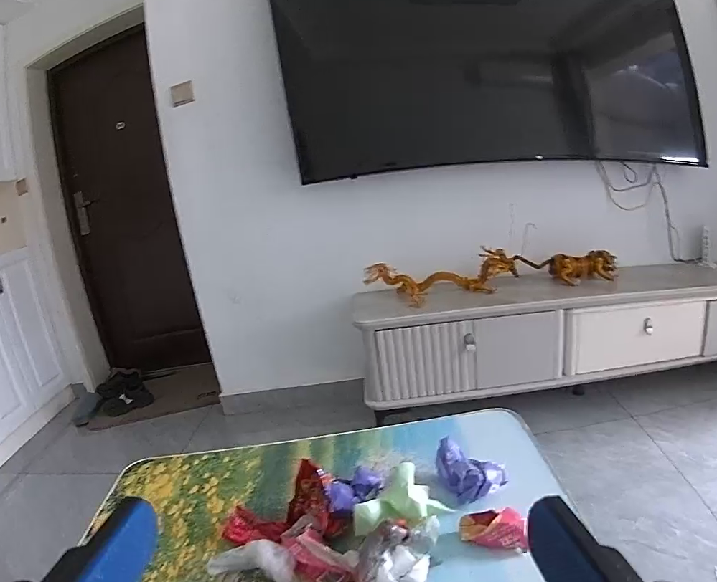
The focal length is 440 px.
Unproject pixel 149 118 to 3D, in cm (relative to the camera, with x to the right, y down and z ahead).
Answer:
(-106.7, -95.3, 201.5)

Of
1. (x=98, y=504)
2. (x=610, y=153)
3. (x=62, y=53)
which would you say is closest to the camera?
(x=98, y=504)

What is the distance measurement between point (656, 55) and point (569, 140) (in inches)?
23.03

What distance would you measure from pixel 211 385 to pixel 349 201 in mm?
1146

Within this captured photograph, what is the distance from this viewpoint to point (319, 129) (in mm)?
1346

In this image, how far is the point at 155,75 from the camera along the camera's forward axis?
140.0cm

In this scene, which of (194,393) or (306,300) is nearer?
(306,300)

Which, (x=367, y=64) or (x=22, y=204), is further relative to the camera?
(x=22, y=204)

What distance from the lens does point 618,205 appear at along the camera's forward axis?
1.437 metres

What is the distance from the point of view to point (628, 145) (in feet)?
4.323

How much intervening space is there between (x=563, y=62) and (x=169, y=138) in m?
1.408

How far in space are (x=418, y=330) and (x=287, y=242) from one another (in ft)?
1.848

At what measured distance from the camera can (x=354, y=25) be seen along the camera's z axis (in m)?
1.259

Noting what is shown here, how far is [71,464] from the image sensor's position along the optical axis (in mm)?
1456

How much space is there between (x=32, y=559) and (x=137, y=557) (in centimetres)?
150.7

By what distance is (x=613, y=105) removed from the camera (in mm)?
1285

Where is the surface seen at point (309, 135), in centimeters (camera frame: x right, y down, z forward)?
(-15.0, -50.6, 135.0)

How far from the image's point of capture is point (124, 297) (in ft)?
7.380

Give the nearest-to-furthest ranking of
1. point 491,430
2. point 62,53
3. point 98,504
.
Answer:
point 491,430
point 98,504
point 62,53

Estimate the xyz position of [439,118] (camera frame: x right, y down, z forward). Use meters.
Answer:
(0.259, -0.564, 1.334)

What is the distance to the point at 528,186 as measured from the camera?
4.682ft

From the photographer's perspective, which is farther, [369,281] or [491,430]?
[369,281]

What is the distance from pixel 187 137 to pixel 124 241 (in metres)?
1.022
